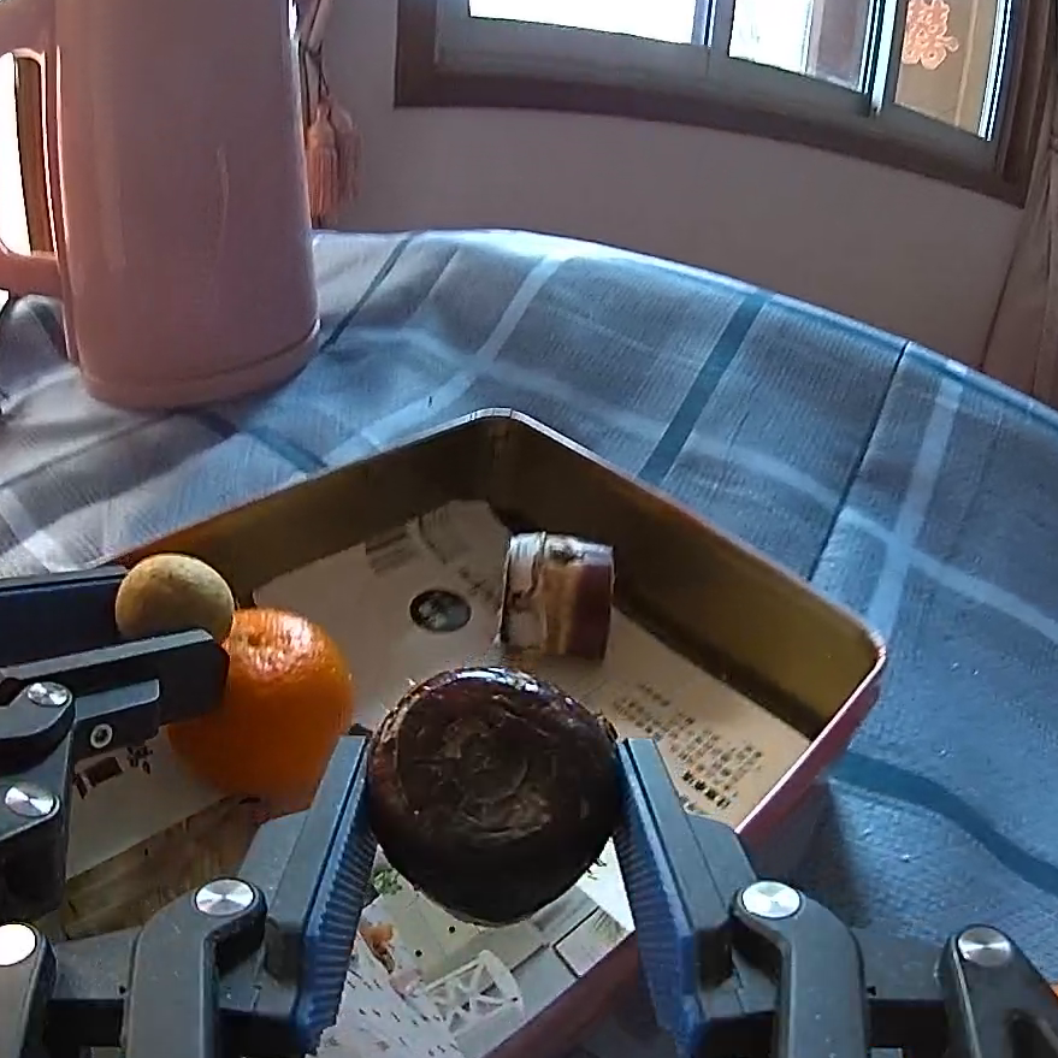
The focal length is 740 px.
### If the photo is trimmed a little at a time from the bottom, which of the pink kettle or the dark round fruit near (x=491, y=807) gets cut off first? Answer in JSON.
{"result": "the dark round fruit"}

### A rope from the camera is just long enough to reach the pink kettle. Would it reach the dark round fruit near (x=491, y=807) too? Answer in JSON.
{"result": "yes"}

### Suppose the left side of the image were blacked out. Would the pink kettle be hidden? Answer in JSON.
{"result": "yes"}

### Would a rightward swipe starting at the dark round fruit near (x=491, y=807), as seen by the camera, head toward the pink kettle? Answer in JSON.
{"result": "no"}

